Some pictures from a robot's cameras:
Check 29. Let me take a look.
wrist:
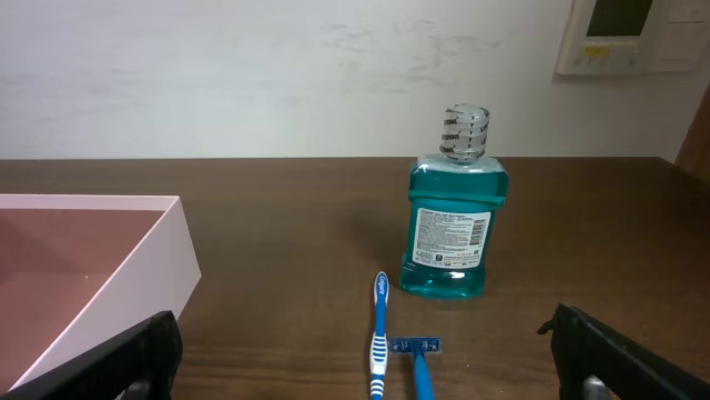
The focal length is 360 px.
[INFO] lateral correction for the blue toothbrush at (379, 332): Right
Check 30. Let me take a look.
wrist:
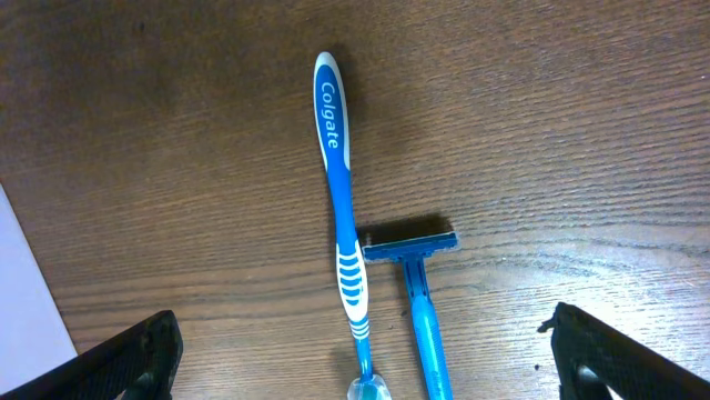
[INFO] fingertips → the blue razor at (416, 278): 2.6 inches
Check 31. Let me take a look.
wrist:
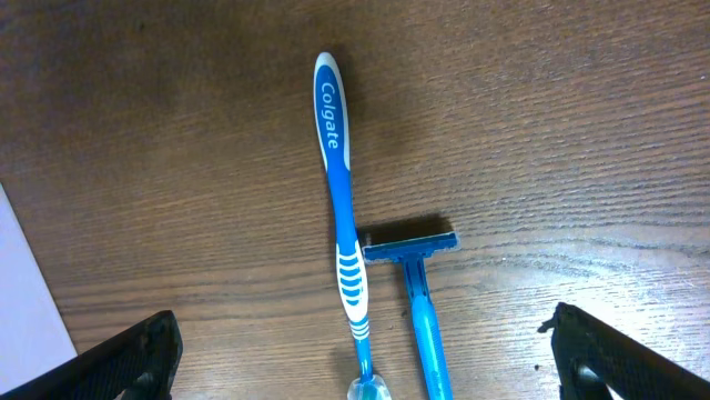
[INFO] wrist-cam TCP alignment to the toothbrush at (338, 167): Left by 0.2 inches, up by 0.8 inches
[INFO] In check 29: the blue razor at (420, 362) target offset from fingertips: Right by 1.9 inches, down by 5.6 inches, forward by 4.5 inches
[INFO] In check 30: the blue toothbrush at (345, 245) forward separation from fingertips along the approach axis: 2.5 inches
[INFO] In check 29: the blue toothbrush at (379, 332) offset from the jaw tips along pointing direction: 5.7 inches
